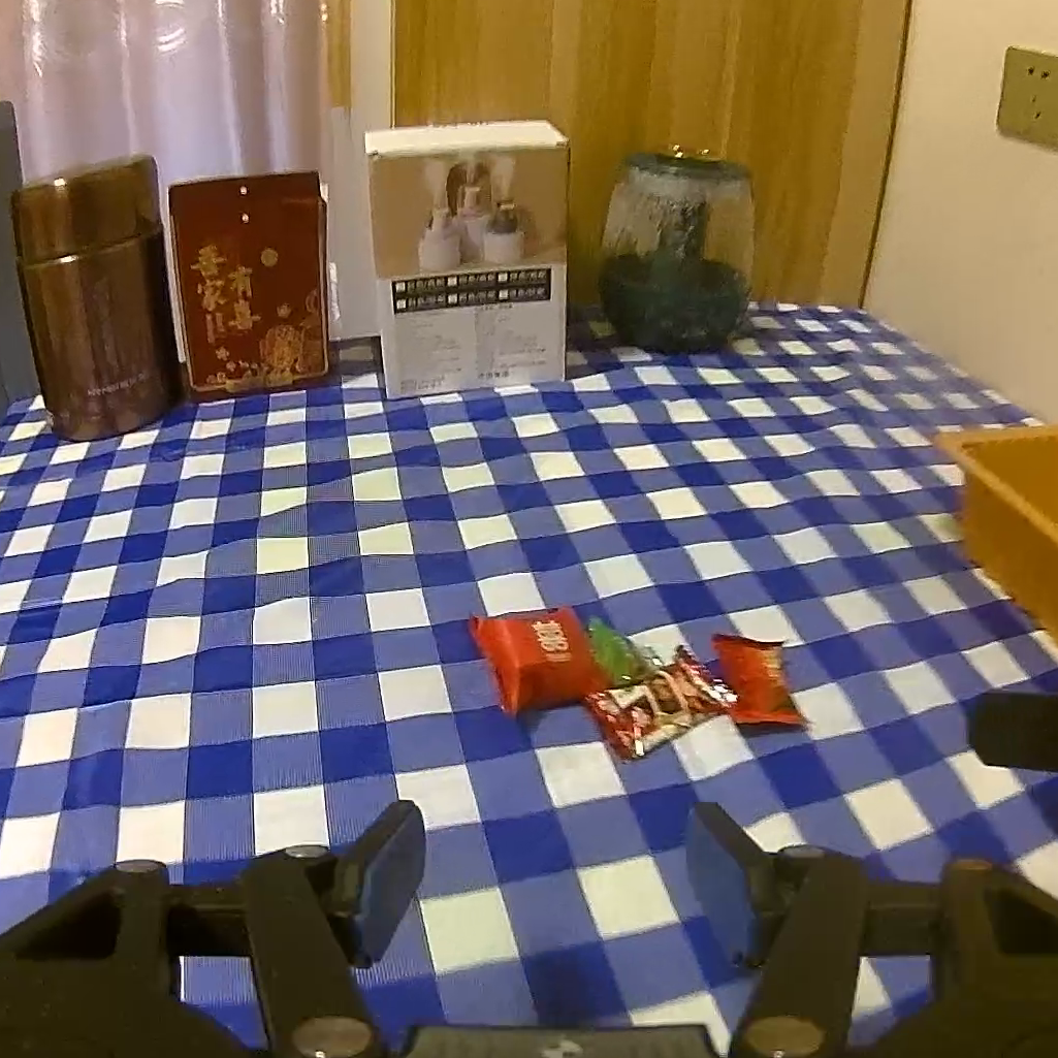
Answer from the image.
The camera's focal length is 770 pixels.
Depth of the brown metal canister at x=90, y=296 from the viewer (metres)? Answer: Roughly 0.420 m from the viewpoint.
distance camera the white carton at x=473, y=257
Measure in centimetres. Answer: Close to 47.8 cm.
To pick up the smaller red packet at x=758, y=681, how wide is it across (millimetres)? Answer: It measures about 26 mm.
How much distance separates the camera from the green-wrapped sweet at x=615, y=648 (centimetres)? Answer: The green-wrapped sweet at x=615, y=648 sits about 31.3 cm away.
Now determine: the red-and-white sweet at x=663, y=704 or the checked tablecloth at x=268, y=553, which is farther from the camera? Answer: Probably the checked tablecloth.
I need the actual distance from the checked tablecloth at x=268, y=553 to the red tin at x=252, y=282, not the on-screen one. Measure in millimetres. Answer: Approximately 229 mm.
